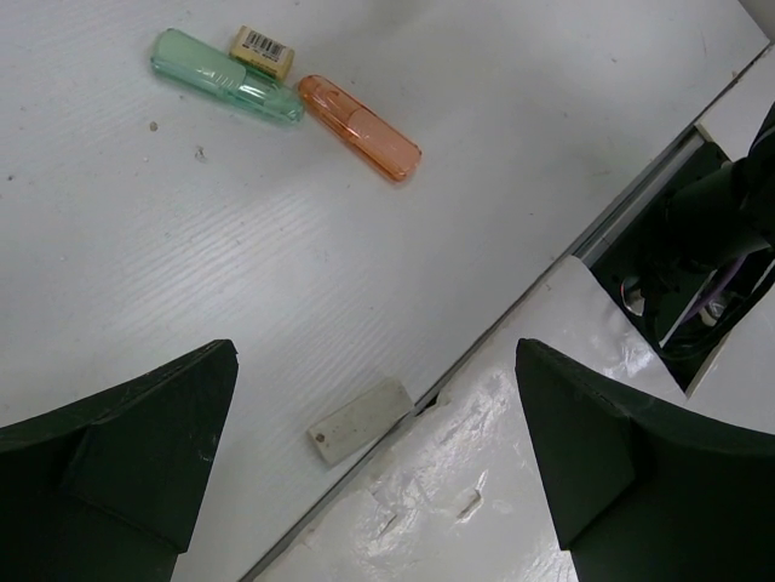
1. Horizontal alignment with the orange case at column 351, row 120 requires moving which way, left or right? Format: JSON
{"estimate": "left"}
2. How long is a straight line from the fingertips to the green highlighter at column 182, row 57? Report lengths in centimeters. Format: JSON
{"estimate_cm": 21.0}
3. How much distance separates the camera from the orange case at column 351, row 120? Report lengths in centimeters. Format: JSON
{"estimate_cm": 28.2}
